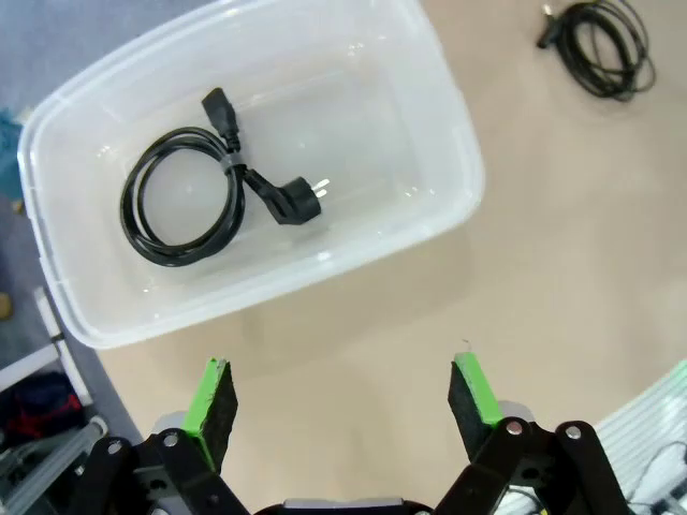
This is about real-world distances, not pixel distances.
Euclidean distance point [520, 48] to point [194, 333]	457 mm.
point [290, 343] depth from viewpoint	376 mm.
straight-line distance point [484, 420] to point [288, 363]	302 mm.
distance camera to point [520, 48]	346 mm.
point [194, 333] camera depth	372 mm.
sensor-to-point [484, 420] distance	97 mm.
